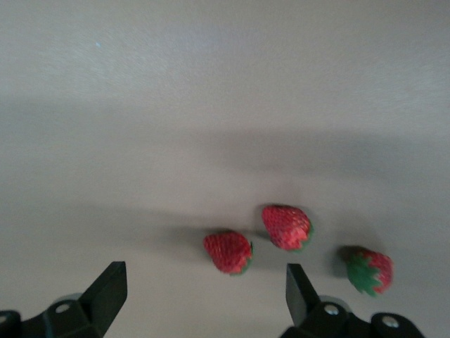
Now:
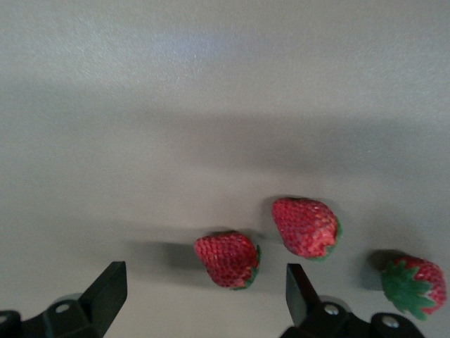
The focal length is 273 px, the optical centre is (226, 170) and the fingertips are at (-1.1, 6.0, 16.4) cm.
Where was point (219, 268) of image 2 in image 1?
[222, 258]
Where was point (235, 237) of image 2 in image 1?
[234, 235]
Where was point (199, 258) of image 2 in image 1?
[206, 250]
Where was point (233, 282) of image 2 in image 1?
[232, 269]
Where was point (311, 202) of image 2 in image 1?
[291, 208]
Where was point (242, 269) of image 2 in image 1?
[240, 259]
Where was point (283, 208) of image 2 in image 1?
[269, 213]
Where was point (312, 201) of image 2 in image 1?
[291, 208]
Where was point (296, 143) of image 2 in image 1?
[285, 156]
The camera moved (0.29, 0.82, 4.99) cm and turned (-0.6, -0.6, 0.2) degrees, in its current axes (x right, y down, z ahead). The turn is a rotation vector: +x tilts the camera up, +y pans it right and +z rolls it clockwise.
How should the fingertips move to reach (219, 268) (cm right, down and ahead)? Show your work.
In image 1: (222, 258)
Lens distortion: small
Without the rotation = (222, 258) rotated by (0.6, 0.6, -0.2) degrees = (225, 255)
Disparity in y = 255 - 268 = -13 px
Pixels from centre = 255 - 170 = 85 px
Depth = (focal length · move down - pixels from centre · move ahead) / disparity = (273 · 0.82 - 85 · 4.99) / (-13) = (223.86 - 424.15) / (-13) = -200.29 / (-13) = 15.4 cm
Right of the camera = (x - centre x) · depth / focal length = (219 - 226) · 15.4 / 273 = -0.4 cm
Down from the camera = (y - centre y) · depth / focal length = (268 - 170) · 15.4 / 273 = 5.5 cm
Offset = (right, down, depth) - fingertips = (-0.4, 5.5, 15.4) - (-1.1, 6.0, 16.4) = (0.7, -0.5, -1.0) cm
Between the fingers? yes
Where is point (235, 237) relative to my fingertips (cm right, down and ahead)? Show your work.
In image 1: (234, 235)
Lens distortion: small
Without the rotation = (234, 235) rotated by (0.6, 0.6, -0.2) degrees = (237, 232)
Disparity in y = 232 - 237 = -5 px, too small to triangulate
Depth ≈ 15.5 cm
Right of the camera = (x - centre x) · depth / focal length = (235 - 226) · 15.5 / 273 = 0.5 cm
Down from the camera = (y - centre y) · depth / focal length = (237 - 170) · 15.5 / 273 = 3.8 cm
Offset = (right, down, depth) - fingertips = (0.5, 3.8, 15.5) - (-1.1, 6.0, 16.4) = (1.6, -2.2, -0.9) cm
Between the fingers? no
